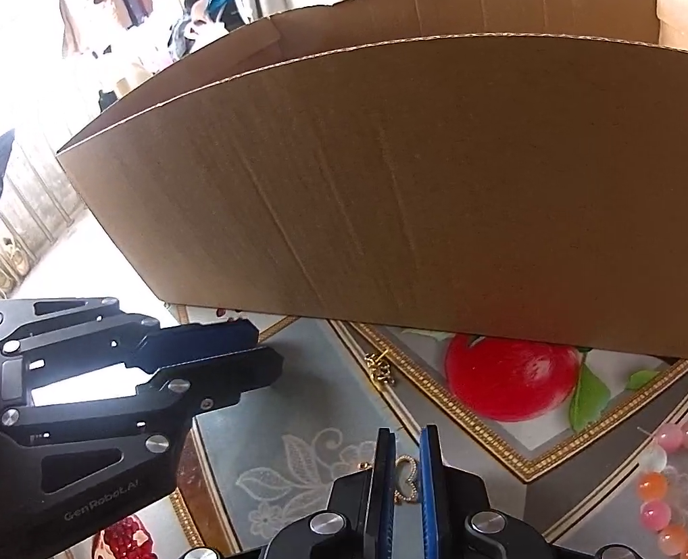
* **the tablecloth at (563, 519)/point (117, 147) closer to camera:** tablecloth at (563, 519)
* **measured depth of point (90, 304) (centimeters):** 16
* **measured depth of point (151, 290) (centimeters):** 23
